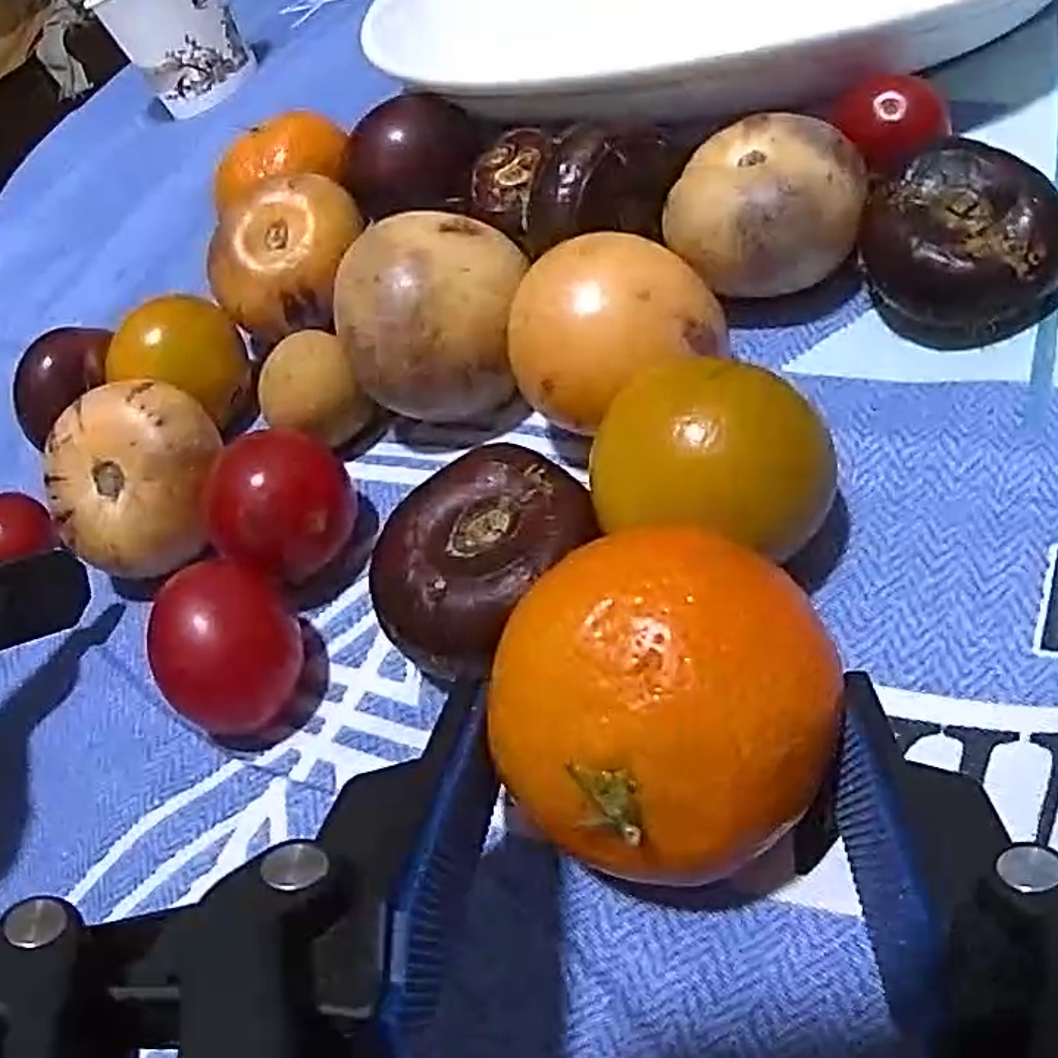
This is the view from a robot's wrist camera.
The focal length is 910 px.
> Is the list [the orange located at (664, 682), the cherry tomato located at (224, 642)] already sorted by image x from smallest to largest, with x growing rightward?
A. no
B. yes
A.
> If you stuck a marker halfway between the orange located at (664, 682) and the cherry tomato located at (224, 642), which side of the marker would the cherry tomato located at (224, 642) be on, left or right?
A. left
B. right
A.
